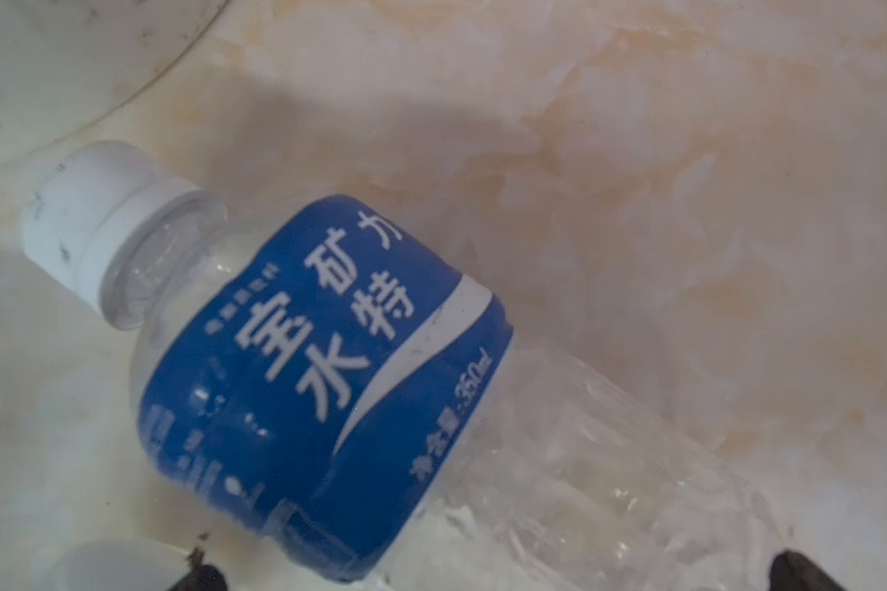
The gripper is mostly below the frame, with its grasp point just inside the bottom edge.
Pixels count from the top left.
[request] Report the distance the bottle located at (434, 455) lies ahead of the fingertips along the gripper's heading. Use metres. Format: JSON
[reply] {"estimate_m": 0.010}
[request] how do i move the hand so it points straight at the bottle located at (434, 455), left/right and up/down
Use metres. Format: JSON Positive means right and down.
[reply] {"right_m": -0.009, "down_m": -0.019}
